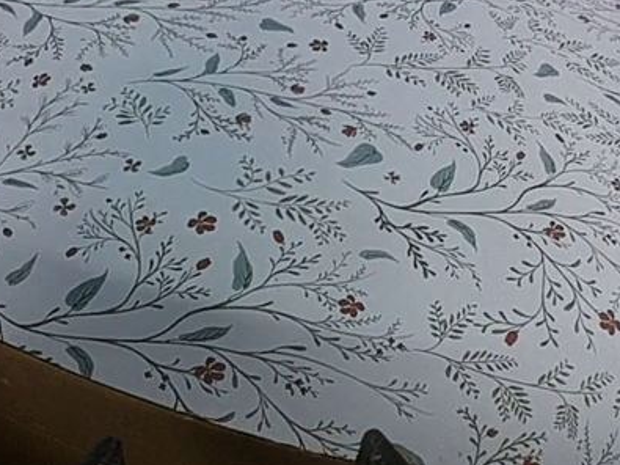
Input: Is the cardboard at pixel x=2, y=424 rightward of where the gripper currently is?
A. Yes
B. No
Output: B.
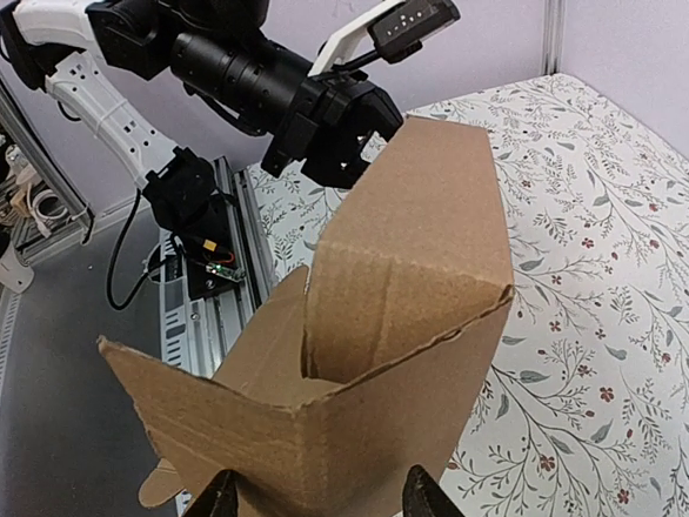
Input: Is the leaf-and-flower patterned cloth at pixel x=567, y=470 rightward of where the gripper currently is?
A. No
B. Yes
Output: B.
